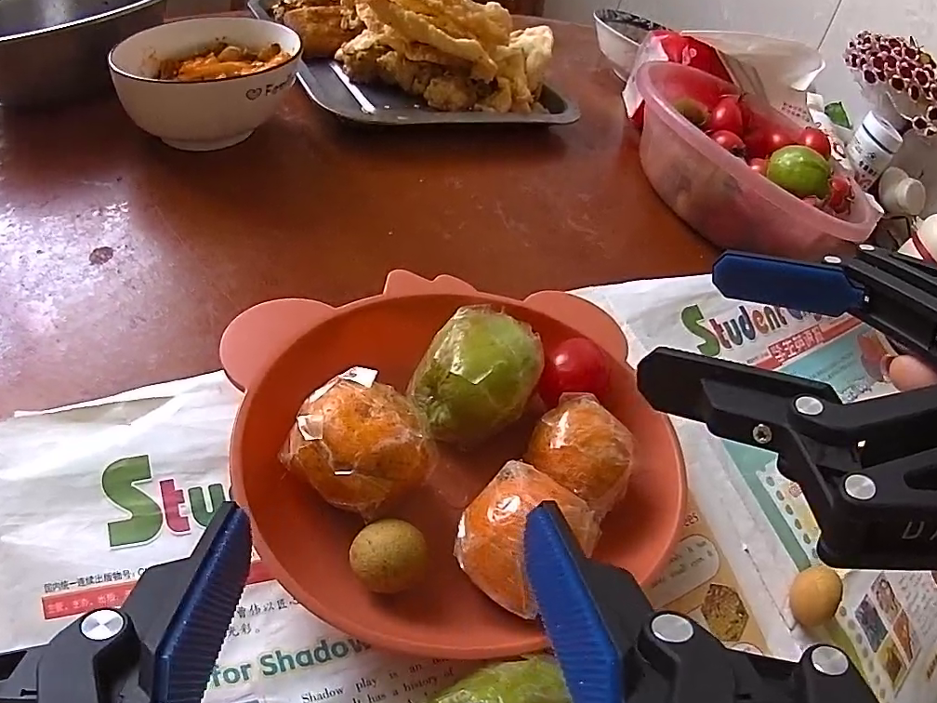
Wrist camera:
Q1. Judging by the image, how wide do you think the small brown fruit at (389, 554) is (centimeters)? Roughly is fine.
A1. 2 cm.

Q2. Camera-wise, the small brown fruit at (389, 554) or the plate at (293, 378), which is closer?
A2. The small brown fruit.

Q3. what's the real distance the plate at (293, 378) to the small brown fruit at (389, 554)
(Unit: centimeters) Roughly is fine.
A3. 7 cm.

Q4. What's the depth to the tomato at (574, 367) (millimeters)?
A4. 200 mm.

